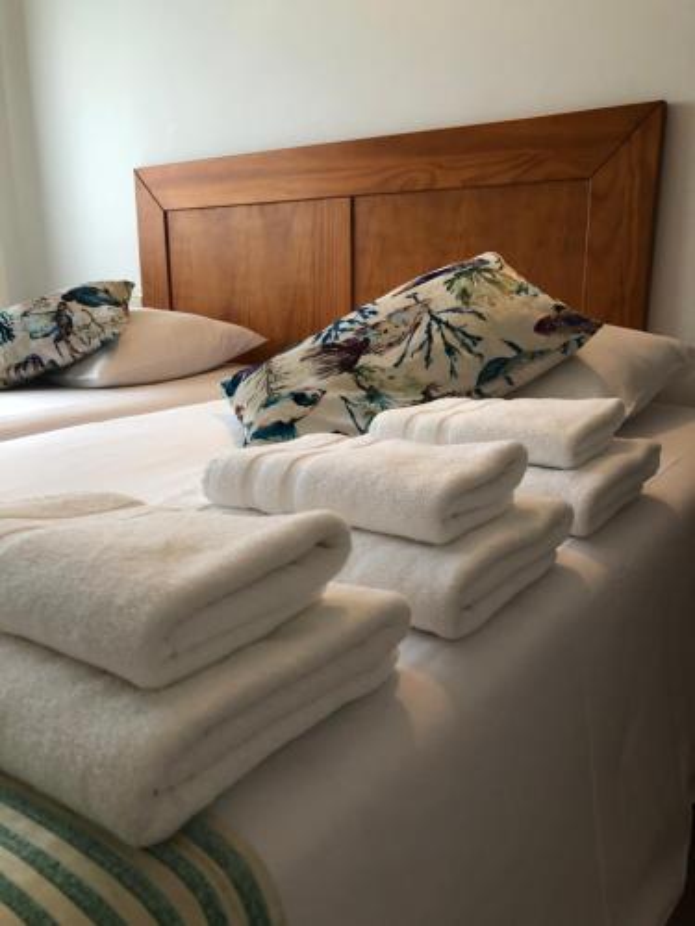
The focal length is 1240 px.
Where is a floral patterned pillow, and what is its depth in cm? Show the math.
Location: (412, 354)
Endpoints: (234, 410), (593, 321)
Apparent size = sqrt((593 - 234)^2 + (410 - 321)^2) = 370 px
Physical size ≈ 53.2 cm
Distance from the camera = focal length * physical size / apparent size = 1240 * 53.2 / 370 = 178.3 cm
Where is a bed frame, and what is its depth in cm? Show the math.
Location: (406, 217)
Endpoints: (139, 247), (655, 191)
Apparent size = sqrt((655 - 139)^2 + (247 - 191)^2) = 519 px
Physical size ≈ 92.1 cm
Distance from the camera = focal length * physical size / apparent size = 1240 * 92.1 / 519 = 220.0 cm
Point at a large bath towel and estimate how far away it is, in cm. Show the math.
Location: (375, 482)
Endpoints: (204, 478), (512, 486)
Apparent size = sqrt((512 - 204)^2 + (486 - 478)^2) = 308 px
Physical size ≈ 32.8 cm
Distance from the camera = focal length * physical size / apparent size = 1240 * 32.8 / 308 = 132.1 cm
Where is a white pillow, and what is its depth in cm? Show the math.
Location: (160, 350)
Endpoints: (50, 376), (258, 334)
Apparent size = sqrt((258 - 50)^2 + (376 - 334)^2) = 212 px
Physical size ≈ 39.8 cm
Distance from the camera = focal length * physical size / apparent size = 1240 * 39.8 / 212 = 232.8 cm
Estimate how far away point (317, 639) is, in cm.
113.5
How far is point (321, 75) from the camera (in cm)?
230.6
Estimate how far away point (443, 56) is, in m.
2.130
